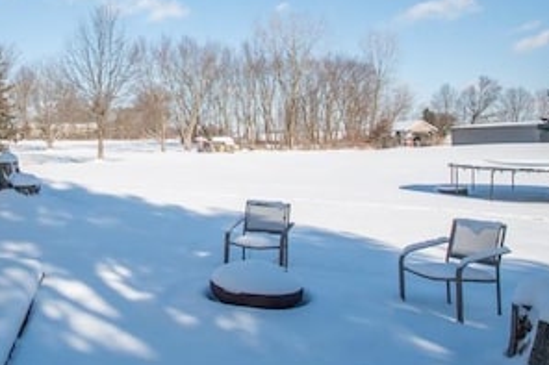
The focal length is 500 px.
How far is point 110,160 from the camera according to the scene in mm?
25017

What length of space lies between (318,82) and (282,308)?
3934 cm

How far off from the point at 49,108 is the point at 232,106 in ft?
53.0

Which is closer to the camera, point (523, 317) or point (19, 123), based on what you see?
point (523, 317)

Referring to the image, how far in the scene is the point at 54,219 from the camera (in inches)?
338

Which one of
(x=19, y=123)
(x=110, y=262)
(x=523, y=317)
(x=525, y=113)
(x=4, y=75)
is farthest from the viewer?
(x=525, y=113)

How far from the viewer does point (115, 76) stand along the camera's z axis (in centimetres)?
2721

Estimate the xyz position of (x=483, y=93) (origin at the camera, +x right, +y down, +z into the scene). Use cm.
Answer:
(2567, -1198, 7219)

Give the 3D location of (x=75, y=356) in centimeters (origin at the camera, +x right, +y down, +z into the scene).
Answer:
(-143, 126, 351)

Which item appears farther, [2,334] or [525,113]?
[525,113]

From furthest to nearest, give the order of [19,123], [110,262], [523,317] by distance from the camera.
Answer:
[19,123], [110,262], [523,317]

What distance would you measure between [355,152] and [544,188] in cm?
1138

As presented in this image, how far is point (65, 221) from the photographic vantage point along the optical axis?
8.51 meters

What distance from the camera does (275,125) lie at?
44.5 meters

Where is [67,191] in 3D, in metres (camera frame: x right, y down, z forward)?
(-5.51, 0.30, 12.59)

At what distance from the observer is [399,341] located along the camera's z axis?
4493 mm

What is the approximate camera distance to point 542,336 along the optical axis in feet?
13.2

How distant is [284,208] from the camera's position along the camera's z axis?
6.55m

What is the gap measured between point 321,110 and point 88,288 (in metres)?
40.2

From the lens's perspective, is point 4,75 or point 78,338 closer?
point 78,338

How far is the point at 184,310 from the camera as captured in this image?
467 cm

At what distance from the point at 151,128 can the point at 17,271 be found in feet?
136

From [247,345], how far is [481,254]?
2.45 m
